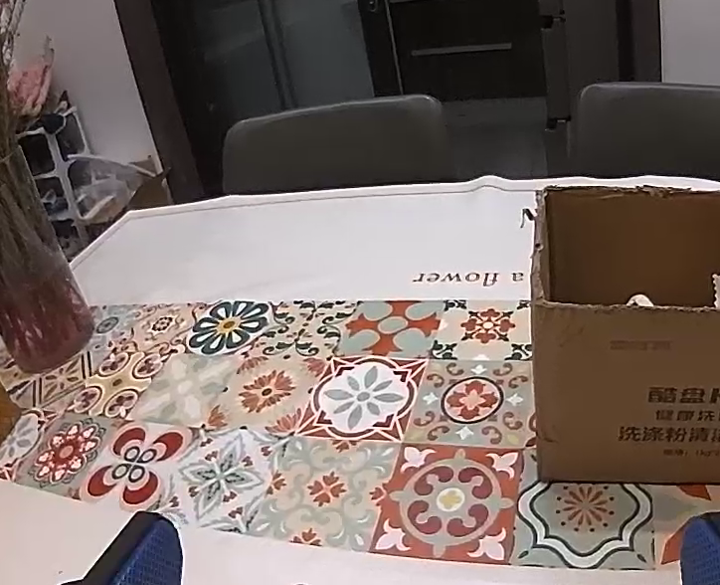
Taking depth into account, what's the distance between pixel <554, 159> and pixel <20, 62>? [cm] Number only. 198.3
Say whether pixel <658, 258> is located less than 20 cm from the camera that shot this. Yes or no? no
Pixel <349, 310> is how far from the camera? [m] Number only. 0.635
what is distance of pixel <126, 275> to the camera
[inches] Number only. 33.1
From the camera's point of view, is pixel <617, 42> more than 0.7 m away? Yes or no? yes
